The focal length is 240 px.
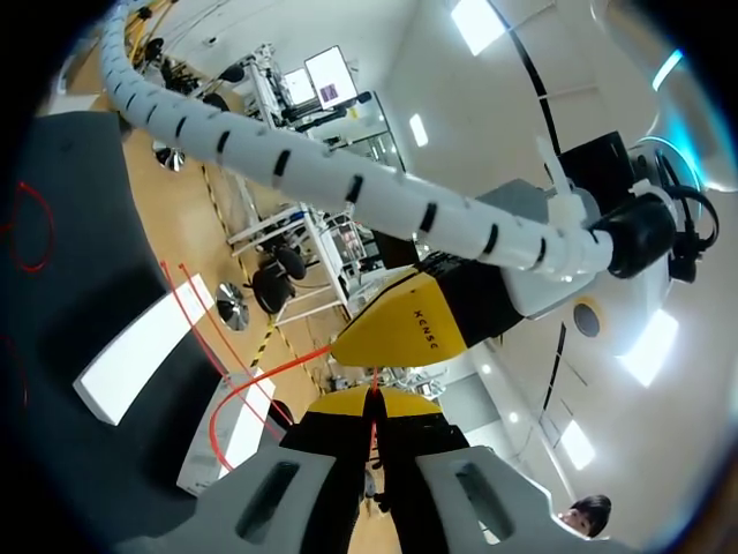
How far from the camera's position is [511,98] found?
1362mm

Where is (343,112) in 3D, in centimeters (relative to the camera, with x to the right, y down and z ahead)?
(-41.3, -216.5, 255.2)

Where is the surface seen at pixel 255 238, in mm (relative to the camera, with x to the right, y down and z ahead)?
(-1188, -432, 2183)

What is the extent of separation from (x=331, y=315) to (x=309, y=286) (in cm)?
90.7

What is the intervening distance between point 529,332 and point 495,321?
128.49 inches

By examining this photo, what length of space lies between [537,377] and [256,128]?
11.918ft

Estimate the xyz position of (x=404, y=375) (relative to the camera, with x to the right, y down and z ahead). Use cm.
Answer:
(34.3, 111.4, 273.9)

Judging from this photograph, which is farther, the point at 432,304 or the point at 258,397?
the point at 258,397

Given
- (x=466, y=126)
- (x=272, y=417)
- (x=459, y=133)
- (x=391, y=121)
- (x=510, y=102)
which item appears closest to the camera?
(x=272, y=417)

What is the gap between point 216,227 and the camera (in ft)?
5.369

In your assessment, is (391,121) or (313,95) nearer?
(313,95)

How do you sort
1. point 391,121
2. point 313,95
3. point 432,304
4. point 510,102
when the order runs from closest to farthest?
1. point 432,304
2. point 510,102
3. point 313,95
4. point 391,121

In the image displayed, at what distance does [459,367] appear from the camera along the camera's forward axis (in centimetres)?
586.4

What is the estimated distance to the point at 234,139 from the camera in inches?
2.38

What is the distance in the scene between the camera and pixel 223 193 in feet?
5.973

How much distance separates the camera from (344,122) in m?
4.643

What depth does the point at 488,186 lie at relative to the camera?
254.2 centimetres

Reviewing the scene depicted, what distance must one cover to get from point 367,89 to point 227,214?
4.498 m

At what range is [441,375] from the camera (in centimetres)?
296.5

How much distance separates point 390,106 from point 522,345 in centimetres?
533.6

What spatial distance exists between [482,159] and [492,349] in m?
3.397

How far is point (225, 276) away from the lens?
162.2 cm

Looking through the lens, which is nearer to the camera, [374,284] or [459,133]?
[459,133]
